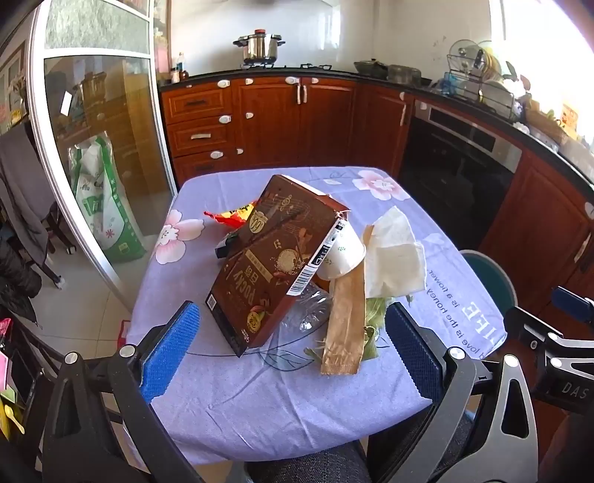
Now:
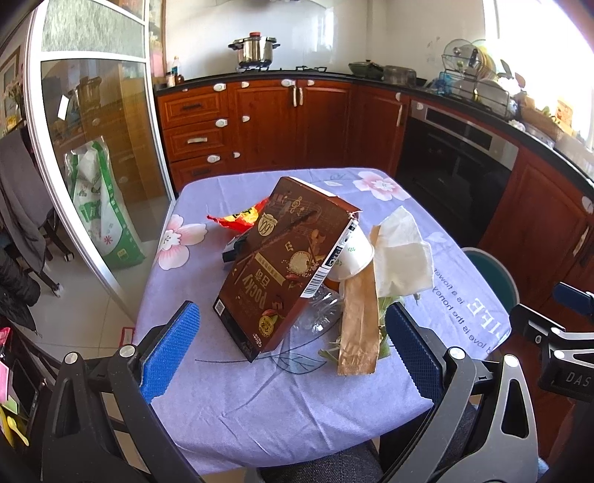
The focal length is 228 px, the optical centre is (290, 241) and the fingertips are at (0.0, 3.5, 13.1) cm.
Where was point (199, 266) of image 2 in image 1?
[194, 261]
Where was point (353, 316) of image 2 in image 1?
[341, 315]
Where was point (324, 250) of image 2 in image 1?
[310, 249]
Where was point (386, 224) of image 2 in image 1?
[379, 224]
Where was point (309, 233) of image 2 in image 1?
[297, 232]
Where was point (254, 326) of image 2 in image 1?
[243, 322]
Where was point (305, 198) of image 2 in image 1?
[295, 196]
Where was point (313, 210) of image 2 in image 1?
[301, 208]
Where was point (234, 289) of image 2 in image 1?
[226, 285]
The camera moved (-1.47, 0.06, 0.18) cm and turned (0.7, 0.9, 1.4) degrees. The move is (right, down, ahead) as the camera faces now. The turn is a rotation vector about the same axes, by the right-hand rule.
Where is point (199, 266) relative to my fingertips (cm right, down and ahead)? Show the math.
Same point in image 1: (194, 261)
Lens distortion: small
Corrected for the turn = (194, 261) rotated by (-0.7, -0.9, -1.4) degrees = (190, 266)
Parallax in x = 190 - 199 = -9 px, too small to triangulate
Depth by eye ~ 34.7 cm
Right of the camera ~ -14.7 cm
Down from the camera ~ 4.1 cm
From the fingertips = (right, down, depth) - fingertips = (-14.7, 4.1, 34.7) - (0.0, 3.5, 13.1) = (-14.7, 0.6, 21.6) cm
Between the fingers? no
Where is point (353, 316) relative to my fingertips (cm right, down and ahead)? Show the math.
Same point in image 1: (341, 315)
Lens distortion: too large to triangulate
Depth by eye ~ 21.7 cm
Right of the camera ~ 6.5 cm
Down from the camera ~ 7.6 cm
From the fingertips = (right, down, depth) - fingertips = (6.5, 7.6, 21.7) - (0.0, 3.5, 13.1) = (6.5, 4.1, 8.6) cm
Between the fingers? no
